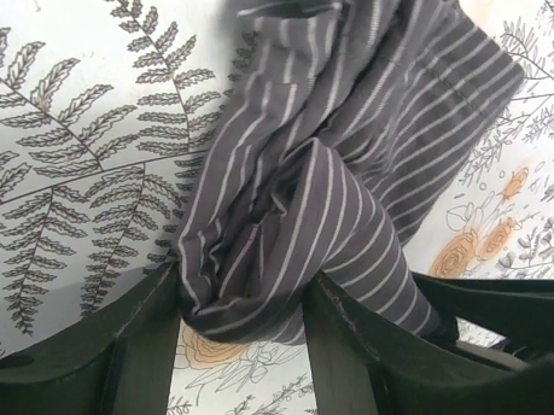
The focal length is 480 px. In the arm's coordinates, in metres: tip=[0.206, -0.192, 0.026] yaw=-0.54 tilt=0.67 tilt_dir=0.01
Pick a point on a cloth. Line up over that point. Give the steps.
Cloth: pixel (372, 87)
Spot straight below the gripper: (239, 276)
Error right in the image: about 0.039 m
Error up in the image: about 0.056 m
Image right, in the arm's axes = (cos(yaw), sin(yaw)) = (cos(-0.54), sin(-0.54)) = (0.858, -0.514)
Image up, in the arm's axes = (-sin(yaw), cos(yaw)) = (0.514, 0.858)
Move = error right * image right + error up * image up = 0.039 * (0.858, -0.514) + 0.056 * (0.514, 0.858) = (0.062, 0.028) m
Target = tip + move = (0.206, -0.192) + (0.062, 0.028) = (0.268, -0.164) m
Distance to move = sqrt(0.062^2 + 0.028^2) = 0.068 m
Lined up before moving (within 0.02 m)? 0.068 >= 0.02, so no
